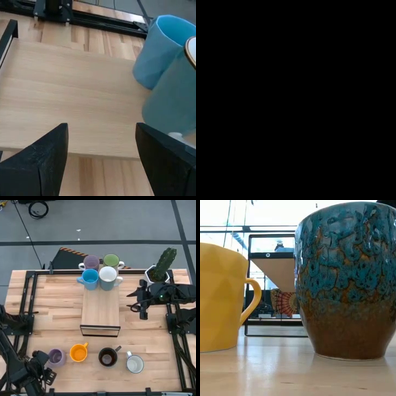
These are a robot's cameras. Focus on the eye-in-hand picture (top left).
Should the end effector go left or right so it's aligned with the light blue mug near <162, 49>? Right.
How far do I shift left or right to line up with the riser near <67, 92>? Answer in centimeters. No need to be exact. Left 4 centimeters.
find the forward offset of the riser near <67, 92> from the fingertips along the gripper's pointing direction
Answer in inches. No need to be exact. 6 inches.
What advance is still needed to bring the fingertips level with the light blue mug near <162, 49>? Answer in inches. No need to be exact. 6 inches.
